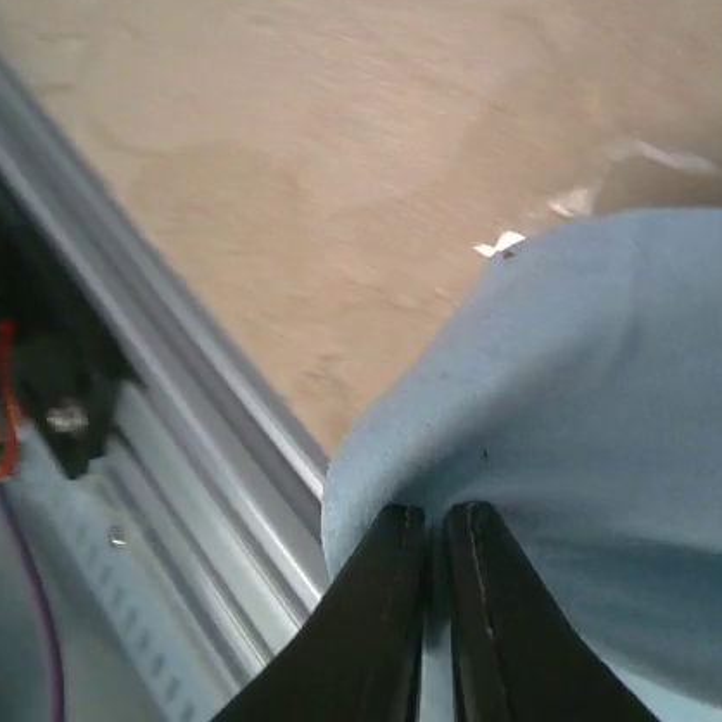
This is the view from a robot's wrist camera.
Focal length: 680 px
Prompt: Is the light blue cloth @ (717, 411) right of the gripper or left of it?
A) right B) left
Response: A

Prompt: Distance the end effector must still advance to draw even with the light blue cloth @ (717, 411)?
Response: 1.8 centimetres.

